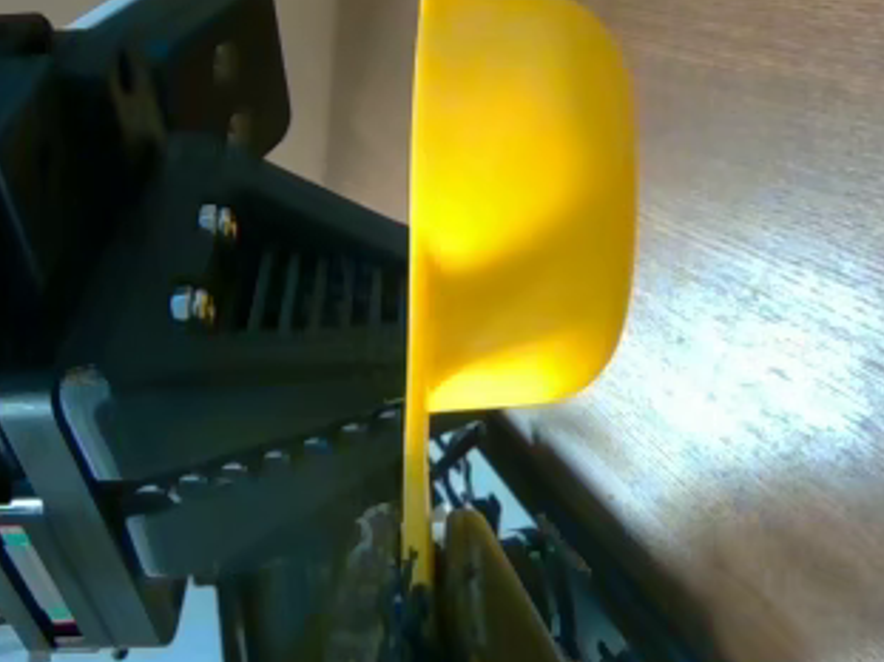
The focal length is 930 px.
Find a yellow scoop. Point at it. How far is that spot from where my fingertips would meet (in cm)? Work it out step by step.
Where the fingertips would meet: at (430, 552), depth ≈ 9.5 cm
Yellow scoop: at (507, 211), depth ≈ 10.5 cm
Ahead = object depth - fingertip depth = 10.5 - 9.5 = 1.0 cm
Right of the fingertips ≈ 0.9 cm
Down from the fingertips ≈ -3.5 cm
Total distance = √(ahead² + right² + down²) = √(1.0² + 0.9² + (-3.5)²) = 3.7 cm
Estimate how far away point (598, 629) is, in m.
0.373
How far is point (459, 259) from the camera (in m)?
0.104
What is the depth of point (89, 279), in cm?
14.1
